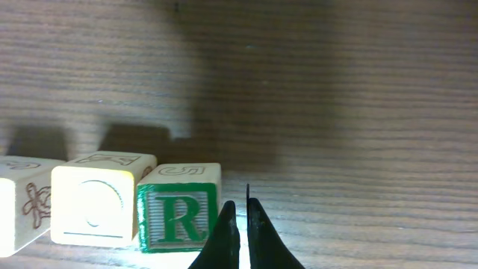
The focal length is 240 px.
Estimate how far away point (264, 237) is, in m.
0.065
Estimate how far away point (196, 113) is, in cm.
11.6
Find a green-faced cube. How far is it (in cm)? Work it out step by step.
Position in the image: (180, 187)
Opposite edges: (138, 208), (218, 207)
Apparent size = √((218 - 138)² + (208 - 207)²) = 80 px
Real size ≈ 2.9 cm
Distance from the camera = focal length × real size / apparent size = 240 × 2.9 / 80 = 8.7 cm
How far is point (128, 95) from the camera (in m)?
0.114
